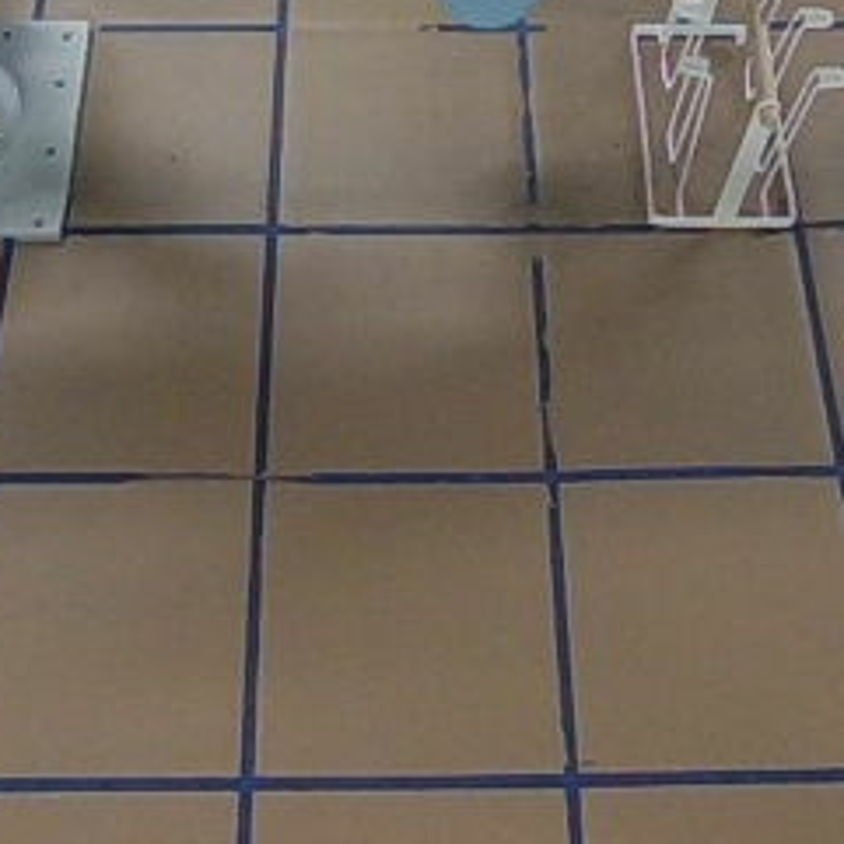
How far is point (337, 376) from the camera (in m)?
1.106
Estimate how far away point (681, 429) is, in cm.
107.8
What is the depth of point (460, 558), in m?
1.029
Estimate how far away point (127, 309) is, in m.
1.143
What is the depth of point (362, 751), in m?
0.954
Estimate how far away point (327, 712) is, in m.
0.971
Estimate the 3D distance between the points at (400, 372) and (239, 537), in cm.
19.6
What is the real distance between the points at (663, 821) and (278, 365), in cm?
47.0
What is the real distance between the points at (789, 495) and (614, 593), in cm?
17.0
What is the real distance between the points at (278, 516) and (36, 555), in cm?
19.4
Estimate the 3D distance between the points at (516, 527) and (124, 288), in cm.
40.5
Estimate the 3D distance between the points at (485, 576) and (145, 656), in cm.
27.0
